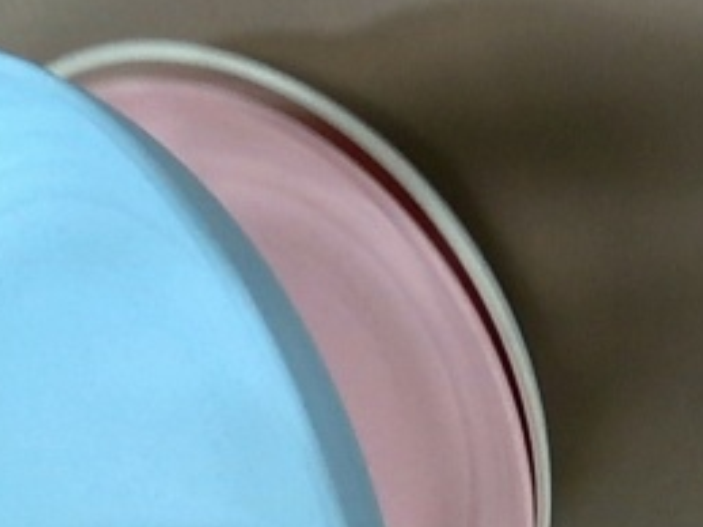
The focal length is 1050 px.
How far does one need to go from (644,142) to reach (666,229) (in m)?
0.020

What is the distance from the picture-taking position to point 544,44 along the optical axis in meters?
0.231

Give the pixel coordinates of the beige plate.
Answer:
(500, 305)

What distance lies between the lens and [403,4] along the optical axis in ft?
0.810

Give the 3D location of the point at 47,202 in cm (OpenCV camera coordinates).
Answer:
(-5.3, -1.1, 19.1)

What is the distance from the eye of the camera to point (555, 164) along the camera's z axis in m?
0.236

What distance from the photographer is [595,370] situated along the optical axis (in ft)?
0.801

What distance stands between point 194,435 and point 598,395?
103 mm

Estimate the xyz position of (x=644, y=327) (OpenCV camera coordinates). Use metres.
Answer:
(0.067, 0.015, 0.235)

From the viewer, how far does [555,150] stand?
9.28 inches

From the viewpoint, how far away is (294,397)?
0.136m

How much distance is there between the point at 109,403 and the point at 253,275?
2.72 inches

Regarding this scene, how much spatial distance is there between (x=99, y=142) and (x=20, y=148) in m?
0.025

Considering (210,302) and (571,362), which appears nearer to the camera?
(210,302)

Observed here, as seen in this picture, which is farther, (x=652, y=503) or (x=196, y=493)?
(x=652, y=503)

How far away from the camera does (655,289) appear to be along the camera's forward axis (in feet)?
0.758

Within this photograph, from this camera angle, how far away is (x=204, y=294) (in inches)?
7.04
